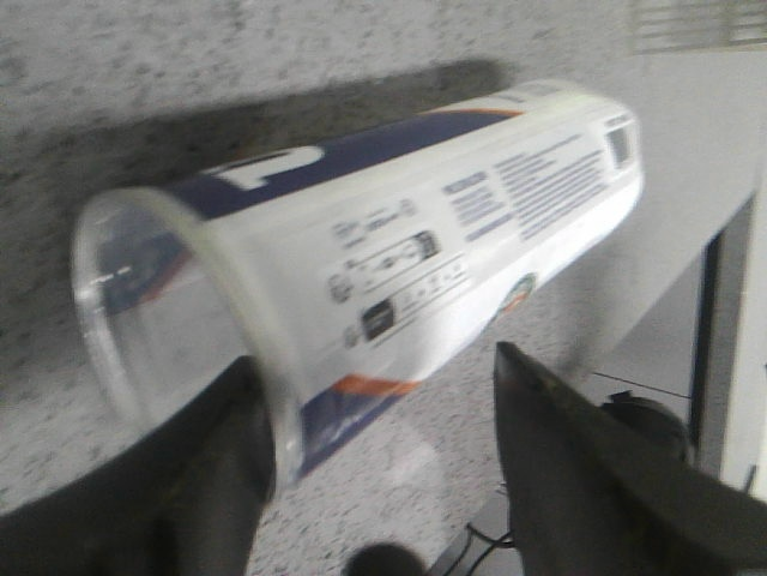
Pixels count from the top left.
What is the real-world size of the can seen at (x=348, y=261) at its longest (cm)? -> 17.1 cm.
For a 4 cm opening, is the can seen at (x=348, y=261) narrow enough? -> No.
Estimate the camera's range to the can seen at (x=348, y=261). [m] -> 0.123 m.
